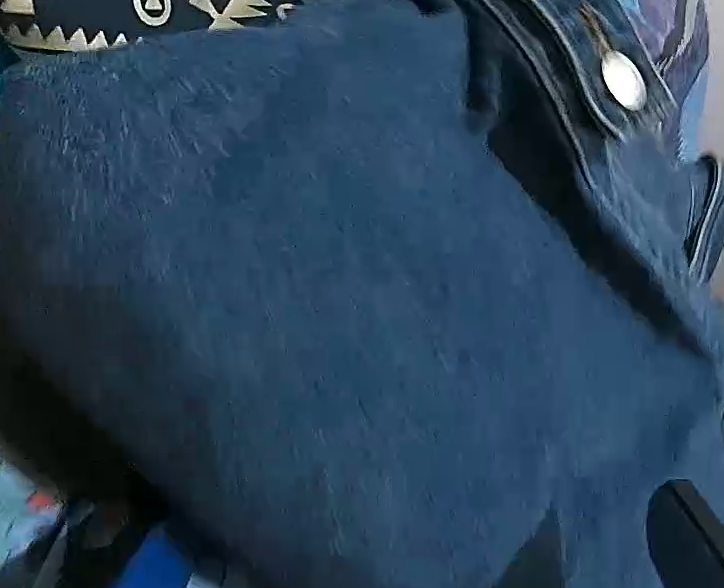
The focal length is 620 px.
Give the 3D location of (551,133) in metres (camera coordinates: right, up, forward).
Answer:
(0.054, 0.047, 0.168)

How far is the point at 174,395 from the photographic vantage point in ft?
0.270

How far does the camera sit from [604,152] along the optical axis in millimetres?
170

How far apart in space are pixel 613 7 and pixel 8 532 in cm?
20.5

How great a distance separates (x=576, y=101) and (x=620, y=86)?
0.015 metres

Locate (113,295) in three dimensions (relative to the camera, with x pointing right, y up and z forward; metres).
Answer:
(-0.033, 0.000, 0.076)

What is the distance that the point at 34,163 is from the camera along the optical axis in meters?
0.072

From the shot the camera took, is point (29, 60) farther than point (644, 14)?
No

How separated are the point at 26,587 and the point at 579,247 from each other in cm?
17.4

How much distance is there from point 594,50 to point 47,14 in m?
0.142

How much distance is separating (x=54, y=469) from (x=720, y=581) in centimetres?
12.0

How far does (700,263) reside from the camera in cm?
28.4

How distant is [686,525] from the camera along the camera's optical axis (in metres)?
0.089

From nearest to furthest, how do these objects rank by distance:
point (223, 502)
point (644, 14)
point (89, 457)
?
point (223, 502)
point (89, 457)
point (644, 14)

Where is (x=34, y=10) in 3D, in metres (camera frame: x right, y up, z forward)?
(-0.070, 0.060, 0.106)

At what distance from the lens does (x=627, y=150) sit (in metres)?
0.236

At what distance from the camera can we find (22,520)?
0.099 meters

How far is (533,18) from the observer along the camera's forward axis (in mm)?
157

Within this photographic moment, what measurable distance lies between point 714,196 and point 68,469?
320 millimetres

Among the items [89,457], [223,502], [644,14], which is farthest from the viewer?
[644,14]

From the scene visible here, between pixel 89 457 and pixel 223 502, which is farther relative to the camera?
pixel 89 457

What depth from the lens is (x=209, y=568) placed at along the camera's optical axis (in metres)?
0.105
